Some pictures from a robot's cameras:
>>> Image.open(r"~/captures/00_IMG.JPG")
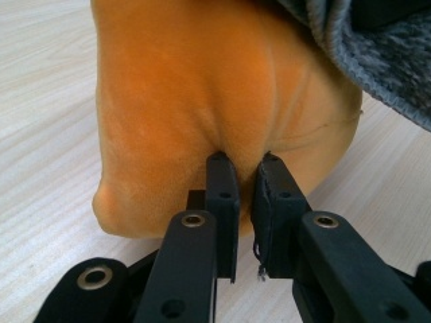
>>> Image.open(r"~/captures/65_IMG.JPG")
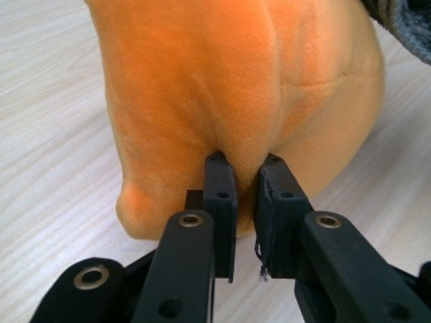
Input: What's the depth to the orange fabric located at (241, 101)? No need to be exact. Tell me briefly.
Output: 4 inches from the camera.
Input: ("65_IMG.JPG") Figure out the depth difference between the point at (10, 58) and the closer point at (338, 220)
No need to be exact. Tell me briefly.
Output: Just about 7 inches.
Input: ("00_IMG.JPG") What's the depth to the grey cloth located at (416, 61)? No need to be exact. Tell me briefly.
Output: I'd estimate 3 inches.
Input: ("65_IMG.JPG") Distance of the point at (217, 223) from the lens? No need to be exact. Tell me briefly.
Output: Maybe 3 inches.
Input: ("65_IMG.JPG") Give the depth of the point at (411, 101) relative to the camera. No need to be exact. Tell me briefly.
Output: Approximately 9 inches.
